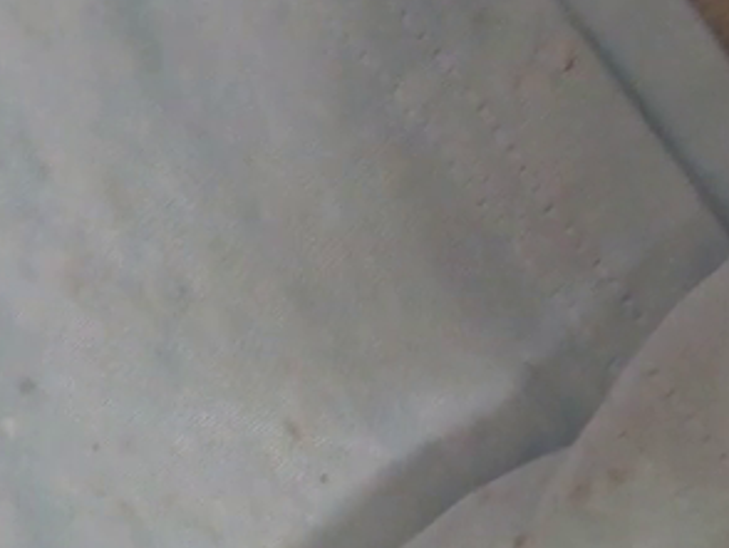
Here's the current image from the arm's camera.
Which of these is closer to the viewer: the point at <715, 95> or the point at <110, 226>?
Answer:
the point at <715, 95>
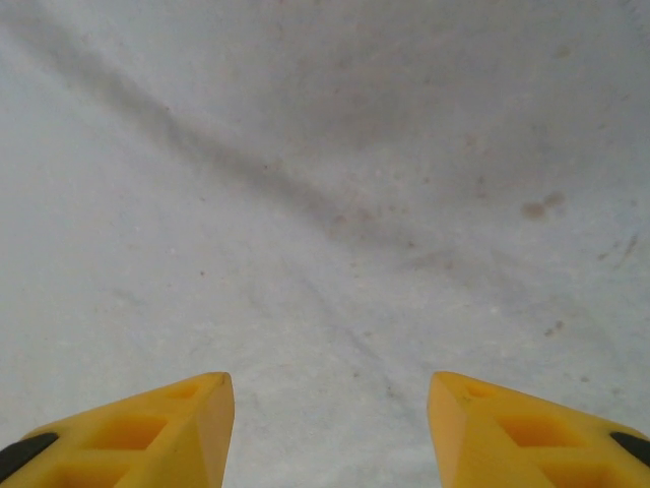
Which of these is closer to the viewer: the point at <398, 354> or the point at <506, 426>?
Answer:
the point at <506, 426>
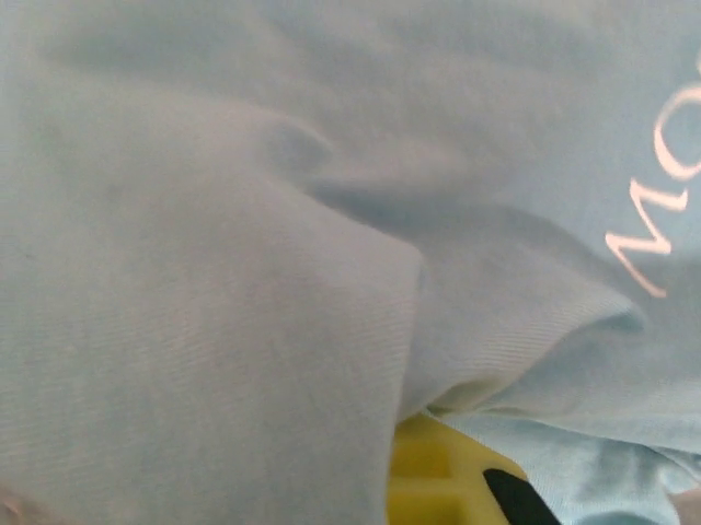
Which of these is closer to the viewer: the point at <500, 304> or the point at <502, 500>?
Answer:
the point at <502, 500>
